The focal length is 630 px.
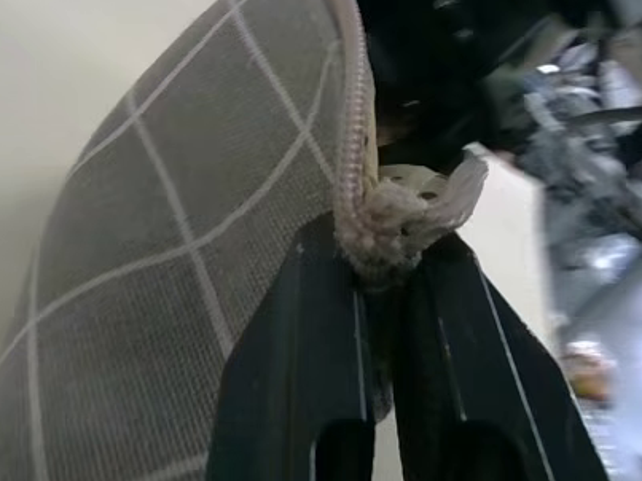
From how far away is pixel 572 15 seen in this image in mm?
147

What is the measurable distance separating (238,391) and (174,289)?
5.8 cm

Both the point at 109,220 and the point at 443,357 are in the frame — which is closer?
the point at 443,357

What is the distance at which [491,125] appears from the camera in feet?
0.550

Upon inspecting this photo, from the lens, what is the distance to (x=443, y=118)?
0.167 meters

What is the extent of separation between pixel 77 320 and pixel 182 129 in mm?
49

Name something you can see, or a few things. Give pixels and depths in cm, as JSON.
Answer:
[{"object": "grey plaid pouch", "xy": [177, 271], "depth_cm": 12.1}]

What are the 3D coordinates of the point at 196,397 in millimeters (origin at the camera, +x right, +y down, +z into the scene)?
(-20, 25, 102)

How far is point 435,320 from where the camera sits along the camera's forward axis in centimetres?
6.8

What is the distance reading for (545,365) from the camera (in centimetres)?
6.7

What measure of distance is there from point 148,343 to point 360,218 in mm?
57

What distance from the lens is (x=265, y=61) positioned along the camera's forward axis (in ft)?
0.450

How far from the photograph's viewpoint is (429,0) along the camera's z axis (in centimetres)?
15.3

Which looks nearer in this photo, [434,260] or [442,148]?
[434,260]

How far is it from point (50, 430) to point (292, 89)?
78 millimetres

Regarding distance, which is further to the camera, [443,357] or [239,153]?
[239,153]

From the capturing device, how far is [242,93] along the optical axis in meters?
0.138

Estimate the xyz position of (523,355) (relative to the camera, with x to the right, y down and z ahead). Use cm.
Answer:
(2.1, 1.2, 6.7)
